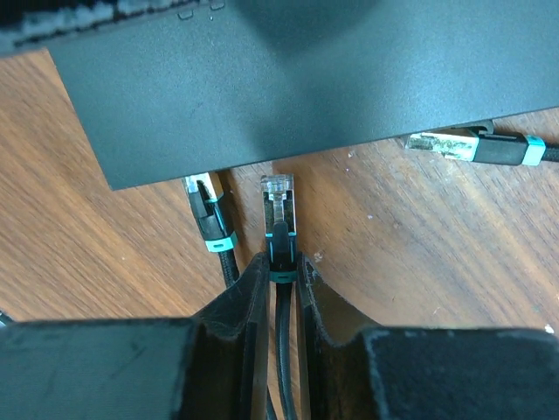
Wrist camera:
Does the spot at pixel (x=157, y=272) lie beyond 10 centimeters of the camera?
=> Yes
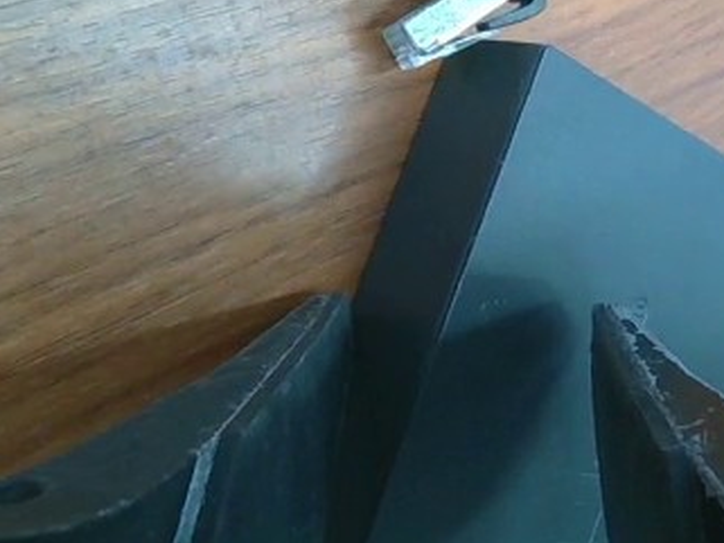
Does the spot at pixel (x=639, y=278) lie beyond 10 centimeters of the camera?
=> Yes
